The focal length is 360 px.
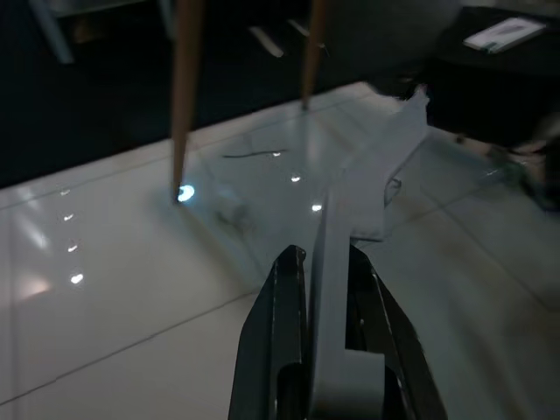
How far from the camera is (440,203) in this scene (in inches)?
41.26

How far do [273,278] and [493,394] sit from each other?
0.919 m

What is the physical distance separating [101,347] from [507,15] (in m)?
1.262

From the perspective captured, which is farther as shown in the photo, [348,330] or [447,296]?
[447,296]

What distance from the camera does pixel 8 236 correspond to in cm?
91.7

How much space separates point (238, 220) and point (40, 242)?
1.665 feet

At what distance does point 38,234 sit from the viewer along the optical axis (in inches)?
36.44

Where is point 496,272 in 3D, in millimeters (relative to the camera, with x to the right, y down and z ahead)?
(545, 163, 912)

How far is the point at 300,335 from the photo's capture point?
0.071 metres

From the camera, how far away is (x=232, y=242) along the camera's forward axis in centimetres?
93.1

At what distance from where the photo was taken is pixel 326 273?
2.98 inches

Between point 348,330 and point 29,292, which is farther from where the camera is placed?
point 29,292

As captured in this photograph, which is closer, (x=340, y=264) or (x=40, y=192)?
(x=340, y=264)

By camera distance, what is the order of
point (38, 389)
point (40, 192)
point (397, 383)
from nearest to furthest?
point (397, 383) < point (38, 389) < point (40, 192)

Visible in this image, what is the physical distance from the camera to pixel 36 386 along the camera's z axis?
72.4cm

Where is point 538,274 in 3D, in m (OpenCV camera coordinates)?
(0.653, 0.168, 0.913)

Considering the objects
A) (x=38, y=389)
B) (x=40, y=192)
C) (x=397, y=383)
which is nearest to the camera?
(x=397, y=383)

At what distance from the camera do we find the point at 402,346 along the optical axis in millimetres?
69

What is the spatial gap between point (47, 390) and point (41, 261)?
1.027ft

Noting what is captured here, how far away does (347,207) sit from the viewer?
8.6 centimetres

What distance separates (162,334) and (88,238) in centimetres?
33.7

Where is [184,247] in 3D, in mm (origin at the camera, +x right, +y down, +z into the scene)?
(-256, 98, 916)
